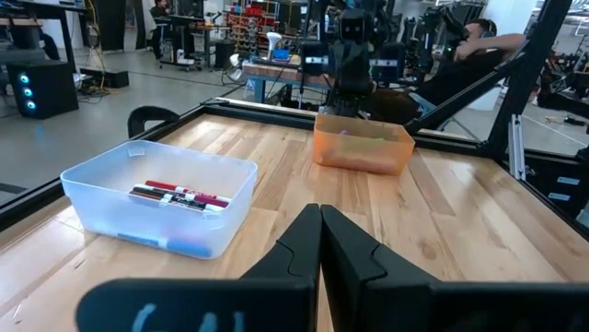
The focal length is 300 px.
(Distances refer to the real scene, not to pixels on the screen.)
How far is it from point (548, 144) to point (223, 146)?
3.88 metres

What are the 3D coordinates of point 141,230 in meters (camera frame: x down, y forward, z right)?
(0.064, 0.310, -0.162)

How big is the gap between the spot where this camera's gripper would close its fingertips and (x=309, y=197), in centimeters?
34.8

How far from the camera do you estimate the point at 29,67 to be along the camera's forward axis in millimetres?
2735

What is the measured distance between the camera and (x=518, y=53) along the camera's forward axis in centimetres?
63.4

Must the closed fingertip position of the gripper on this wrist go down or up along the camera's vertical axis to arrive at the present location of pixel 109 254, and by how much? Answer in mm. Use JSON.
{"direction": "down", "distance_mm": 68}

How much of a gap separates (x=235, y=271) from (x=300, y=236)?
252 millimetres

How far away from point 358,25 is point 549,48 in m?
0.41

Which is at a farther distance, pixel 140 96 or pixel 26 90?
pixel 140 96

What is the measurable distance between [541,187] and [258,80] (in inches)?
57.44

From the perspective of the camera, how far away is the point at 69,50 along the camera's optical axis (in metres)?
3.55

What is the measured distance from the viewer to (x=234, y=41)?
4.50m

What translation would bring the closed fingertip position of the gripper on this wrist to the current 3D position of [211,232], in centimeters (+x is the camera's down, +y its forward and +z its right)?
(4.4, 18.4, -9.4)

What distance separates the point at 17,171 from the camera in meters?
1.99

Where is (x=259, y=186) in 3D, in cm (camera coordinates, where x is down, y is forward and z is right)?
(2.8, 46.9, -5.7)

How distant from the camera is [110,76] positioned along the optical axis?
13.250ft

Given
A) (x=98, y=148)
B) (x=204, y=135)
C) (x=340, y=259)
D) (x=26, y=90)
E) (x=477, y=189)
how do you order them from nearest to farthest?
(x=340, y=259)
(x=477, y=189)
(x=204, y=135)
(x=98, y=148)
(x=26, y=90)

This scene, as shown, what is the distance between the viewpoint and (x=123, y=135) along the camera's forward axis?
2736mm

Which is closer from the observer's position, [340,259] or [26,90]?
[340,259]

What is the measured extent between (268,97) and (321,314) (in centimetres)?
181.8

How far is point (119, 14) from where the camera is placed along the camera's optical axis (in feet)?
15.36

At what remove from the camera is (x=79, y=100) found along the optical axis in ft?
11.52

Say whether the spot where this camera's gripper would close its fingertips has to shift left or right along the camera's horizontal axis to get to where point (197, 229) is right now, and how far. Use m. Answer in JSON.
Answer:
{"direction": "left", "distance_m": 0.107}

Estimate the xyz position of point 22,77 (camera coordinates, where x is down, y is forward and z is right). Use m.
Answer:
(-0.853, 2.745, -2.546)

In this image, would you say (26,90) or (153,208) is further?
(26,90)

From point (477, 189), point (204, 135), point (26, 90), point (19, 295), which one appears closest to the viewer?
point (19, 295)

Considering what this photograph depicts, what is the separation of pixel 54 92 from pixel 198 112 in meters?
3.21
